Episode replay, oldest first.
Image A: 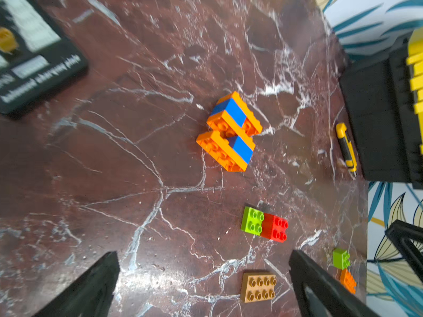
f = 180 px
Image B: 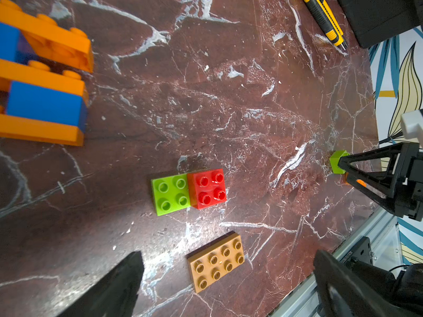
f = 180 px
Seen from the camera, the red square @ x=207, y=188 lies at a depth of 17.0cm.
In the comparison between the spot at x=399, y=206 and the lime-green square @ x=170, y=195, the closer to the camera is the lime-green square @ x=170, y=195.
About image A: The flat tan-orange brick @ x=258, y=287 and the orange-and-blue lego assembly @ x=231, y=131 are 21.1cm apart.
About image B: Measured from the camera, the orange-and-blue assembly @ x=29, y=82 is 11.5cm away.
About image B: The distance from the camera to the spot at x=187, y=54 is 19.5cm.
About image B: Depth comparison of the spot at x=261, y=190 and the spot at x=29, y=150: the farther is the spot at x=261, y=190.
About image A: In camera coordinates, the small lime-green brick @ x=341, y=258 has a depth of 41.5cm.
